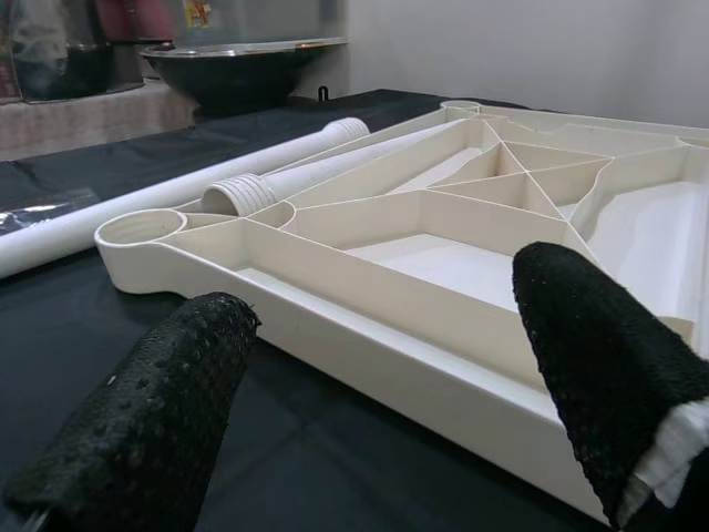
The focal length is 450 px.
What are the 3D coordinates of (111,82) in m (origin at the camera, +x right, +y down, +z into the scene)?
(-0.577, -0.425, 1.045)

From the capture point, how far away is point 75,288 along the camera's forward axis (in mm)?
299

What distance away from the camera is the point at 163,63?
2.788ft

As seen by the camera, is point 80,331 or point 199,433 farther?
point 80,331

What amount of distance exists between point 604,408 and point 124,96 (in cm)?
116.4

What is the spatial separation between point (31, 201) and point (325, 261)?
352 mm

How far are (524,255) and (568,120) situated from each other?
52.6cm

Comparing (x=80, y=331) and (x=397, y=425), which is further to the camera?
(x=80, y=331)

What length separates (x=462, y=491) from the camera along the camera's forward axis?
172 millimetres

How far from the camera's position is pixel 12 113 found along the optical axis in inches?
35.18

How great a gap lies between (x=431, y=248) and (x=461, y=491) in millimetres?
157

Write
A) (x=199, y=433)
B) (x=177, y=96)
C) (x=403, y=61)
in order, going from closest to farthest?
(x=199, y=433) < (x=403, y=61) < (x=177, y=96)

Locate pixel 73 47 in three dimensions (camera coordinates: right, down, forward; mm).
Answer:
(-613, -468, 965)

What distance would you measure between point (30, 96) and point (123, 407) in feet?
3.71

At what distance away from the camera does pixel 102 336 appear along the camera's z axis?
257mm

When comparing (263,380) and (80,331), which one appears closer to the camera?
(263,380)

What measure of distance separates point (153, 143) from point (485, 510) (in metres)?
0.60

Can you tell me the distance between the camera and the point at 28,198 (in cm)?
43.5

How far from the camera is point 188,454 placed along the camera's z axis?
0.07 m

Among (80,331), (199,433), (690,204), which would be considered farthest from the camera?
(690,204)

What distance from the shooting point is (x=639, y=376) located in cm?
6.1

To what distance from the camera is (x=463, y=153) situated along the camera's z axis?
0.49 meters

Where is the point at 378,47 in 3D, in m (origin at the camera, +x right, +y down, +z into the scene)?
(0.041, -0.453, 0.934)
